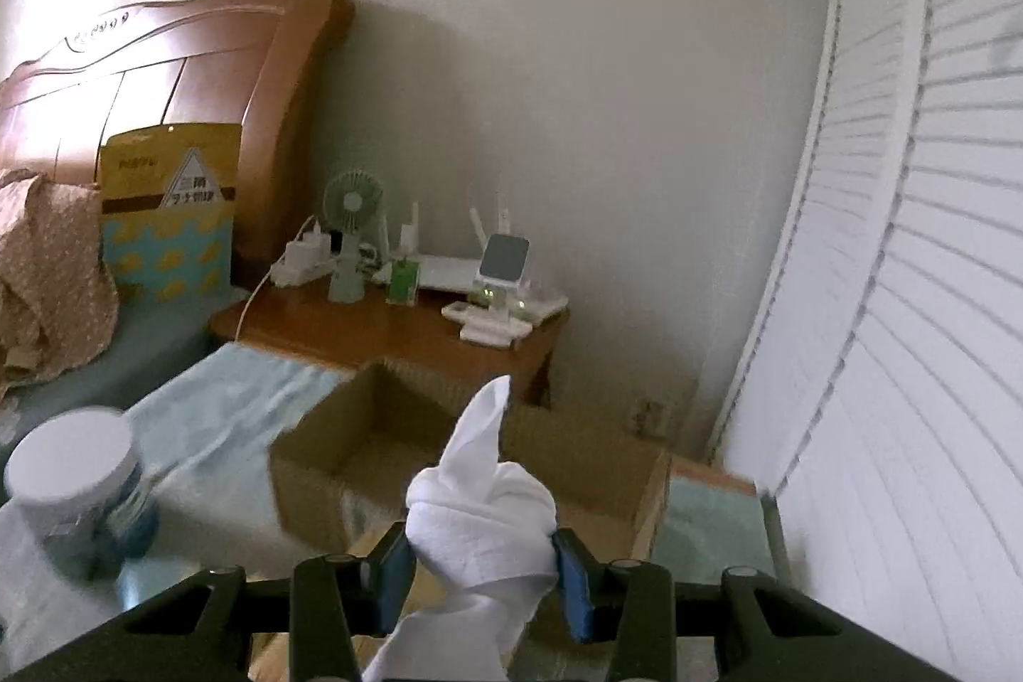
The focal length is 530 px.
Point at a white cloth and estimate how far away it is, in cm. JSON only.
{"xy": [480, 519], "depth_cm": 12.1}
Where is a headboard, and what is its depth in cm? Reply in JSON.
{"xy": [239, 54], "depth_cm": 76.6}
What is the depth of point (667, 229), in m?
0.833
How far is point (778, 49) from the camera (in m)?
0.615
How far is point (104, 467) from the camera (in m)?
0.251
